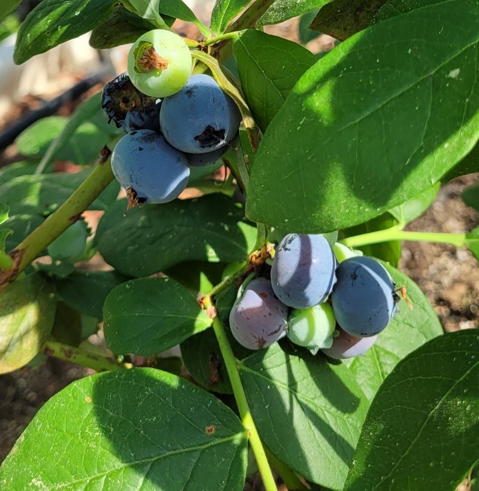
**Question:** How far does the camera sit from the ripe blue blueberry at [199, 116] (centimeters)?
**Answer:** 16.5cm.

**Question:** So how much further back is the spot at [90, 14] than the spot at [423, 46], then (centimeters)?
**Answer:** 4.2cm.

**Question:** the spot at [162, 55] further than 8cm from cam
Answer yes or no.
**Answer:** Yes.

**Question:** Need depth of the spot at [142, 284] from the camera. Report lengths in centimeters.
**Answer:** 21.5cm.

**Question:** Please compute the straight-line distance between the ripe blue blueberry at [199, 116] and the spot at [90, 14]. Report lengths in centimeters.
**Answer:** 4.6cm.

